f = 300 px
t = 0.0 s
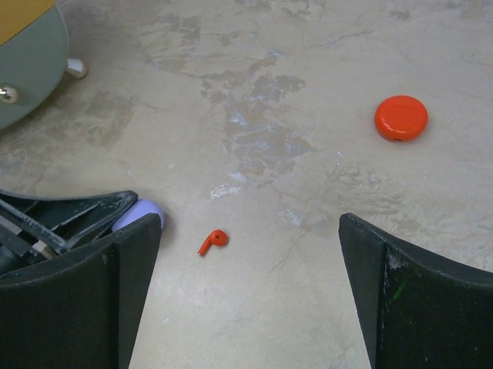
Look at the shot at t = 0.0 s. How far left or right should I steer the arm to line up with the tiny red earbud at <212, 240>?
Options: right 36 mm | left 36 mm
left 36 mm

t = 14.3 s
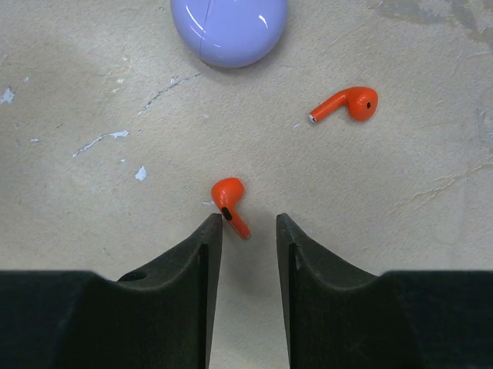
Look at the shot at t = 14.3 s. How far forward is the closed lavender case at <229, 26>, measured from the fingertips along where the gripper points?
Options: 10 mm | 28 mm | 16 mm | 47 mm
47 mm

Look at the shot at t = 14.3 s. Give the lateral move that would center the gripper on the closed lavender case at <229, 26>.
Left 8 mm.

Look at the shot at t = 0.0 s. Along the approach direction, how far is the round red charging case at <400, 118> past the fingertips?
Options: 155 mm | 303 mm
155 mm

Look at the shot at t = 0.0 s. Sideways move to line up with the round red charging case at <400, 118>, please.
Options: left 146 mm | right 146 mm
right 146 mm

